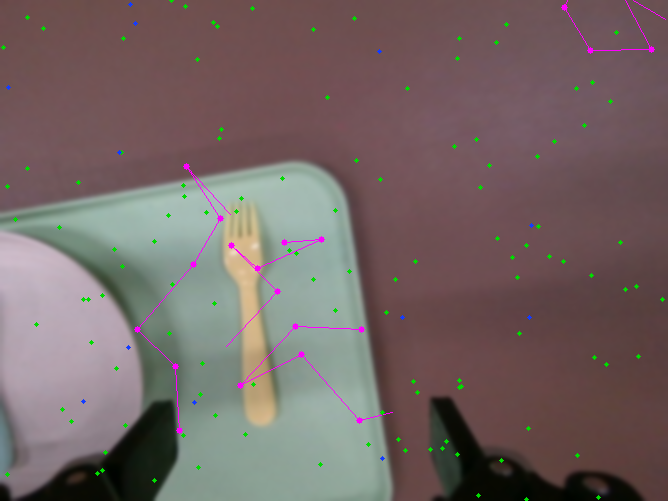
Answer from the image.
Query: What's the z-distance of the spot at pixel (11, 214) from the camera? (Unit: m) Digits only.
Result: 0.278
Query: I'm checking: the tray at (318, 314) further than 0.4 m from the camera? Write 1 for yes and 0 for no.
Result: 0
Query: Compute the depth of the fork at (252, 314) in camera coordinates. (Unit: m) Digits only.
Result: 0.287
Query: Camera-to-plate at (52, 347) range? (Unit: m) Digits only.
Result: 0.289
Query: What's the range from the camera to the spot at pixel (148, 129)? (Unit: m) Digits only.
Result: 0.276
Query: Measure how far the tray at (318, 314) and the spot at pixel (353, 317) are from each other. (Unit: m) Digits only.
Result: 0.023
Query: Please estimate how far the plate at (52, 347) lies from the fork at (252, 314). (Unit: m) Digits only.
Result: 0.138
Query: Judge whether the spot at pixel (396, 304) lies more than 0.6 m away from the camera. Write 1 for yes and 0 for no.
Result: 0
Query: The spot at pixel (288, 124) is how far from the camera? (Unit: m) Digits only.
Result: 0.274
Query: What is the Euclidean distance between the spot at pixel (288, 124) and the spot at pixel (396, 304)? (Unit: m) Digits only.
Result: 0.137
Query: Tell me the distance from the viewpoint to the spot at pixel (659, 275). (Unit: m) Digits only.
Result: 0.283
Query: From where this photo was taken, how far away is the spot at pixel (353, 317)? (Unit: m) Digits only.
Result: 0.288
